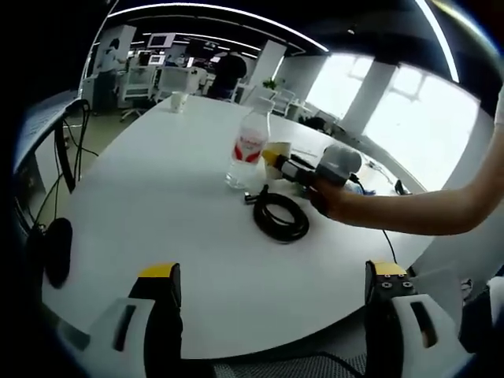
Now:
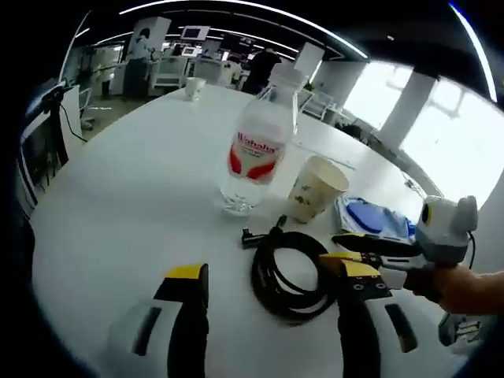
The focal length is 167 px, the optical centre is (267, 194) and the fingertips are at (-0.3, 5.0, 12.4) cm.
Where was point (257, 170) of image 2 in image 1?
[251, 156]
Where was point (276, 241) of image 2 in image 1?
[265, 199]
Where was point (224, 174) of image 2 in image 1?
[229, 162]
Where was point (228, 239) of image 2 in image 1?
[234, 201]
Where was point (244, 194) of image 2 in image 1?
[243, 173]
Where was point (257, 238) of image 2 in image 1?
[254, 197]
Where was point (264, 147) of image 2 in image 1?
[255, 143]
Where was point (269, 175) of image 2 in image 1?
[257, 159]
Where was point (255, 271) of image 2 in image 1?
[256, 215]
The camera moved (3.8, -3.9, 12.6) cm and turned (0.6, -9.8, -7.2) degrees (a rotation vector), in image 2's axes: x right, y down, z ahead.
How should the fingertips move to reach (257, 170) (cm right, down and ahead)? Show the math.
Same point in image 1: (251, 156)
Lens distortion: small
With the camera's turn undone = (251, 156) rotated by (-0.6, 9.8, 7.2) degrees = (284, 158)
Shift in x = 284 − 257 = 27 px
Pixels from centre = 284 − 267 = 17 px
Depth = (focal length × move right − pixels from centre × move ahead) / shift = (167 × 3.8 − 17 × 12.6) / 27 = (634.6 − 214.2) / 27 = 420.4 / 27 = 15.6 cm
Right of the camera = (x − centre x) × depth / focal length = (257 − 267) × 15.6 / 167 = -0.9 cm
Down from the camera = (y − centre y) × depth / focal length = (170 − 194) × 15.6 / 167 = -2.2 cm
From the fingertips = (right, down, depth) − fingertips = (-0.9, -2.2, 15.6) − (-0.3, 5.0, 12.4) = (-0.6, -7.2, 3.2) cm
If I closed now, would that point be between the fingertips? no
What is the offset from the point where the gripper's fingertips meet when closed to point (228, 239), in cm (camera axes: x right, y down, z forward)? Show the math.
Same point in image 1: (234, 201)
Lens distortion: small
With the camera's turn undone = (234, 201) rotated by (-0.6, 9.8, 7.2) degrees = (262, 200)
Shift in y = 200 − 239 = -39 px
Pixels from centre = 200 − 194 = 6 px
Depth = (focal length × move down − pixels from centre × move ahead) / shift = (167 × (-3.9) − 6 × 12.6) / (-39) = (-651.3 − 75.6) / (-39) = -726.9 / (-39) = 18.6 cm
Right of the camera ≈ -4.5 cm
Down from the camera ≈ 5.3 cm
From the fingertips = (right, down, depth) − fingertips = (-4.5, 5.3, 18.6) − (-0.3, 5.0, 12.4) = (-4.2, 0.3, 6.2) cm
If I closed now, would that point be between the fingertips? no
